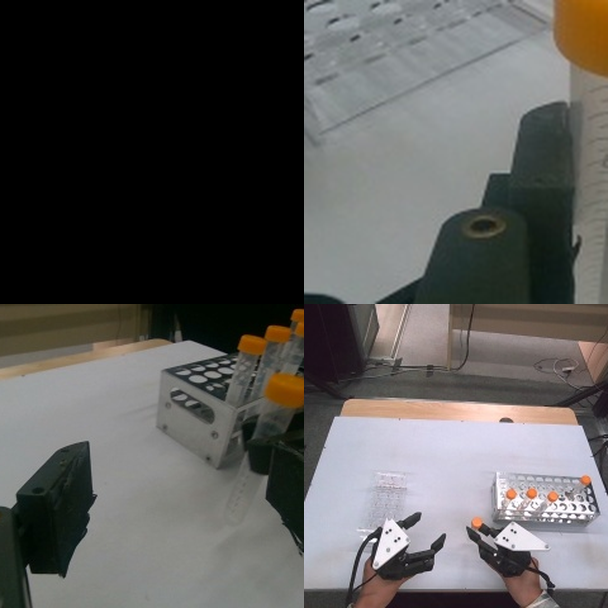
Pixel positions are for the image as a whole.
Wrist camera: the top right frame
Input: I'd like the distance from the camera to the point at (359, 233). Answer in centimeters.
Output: approx. 21.9 cm
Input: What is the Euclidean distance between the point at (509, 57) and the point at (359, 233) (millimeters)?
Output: approx. 133 mm
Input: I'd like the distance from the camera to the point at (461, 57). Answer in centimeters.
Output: approx. 29.7 cm
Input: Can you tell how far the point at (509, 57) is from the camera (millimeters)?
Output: approx. 294 mm
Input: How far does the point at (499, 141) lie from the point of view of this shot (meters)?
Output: approx. 0.245 m
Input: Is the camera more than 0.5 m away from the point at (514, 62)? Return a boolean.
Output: false
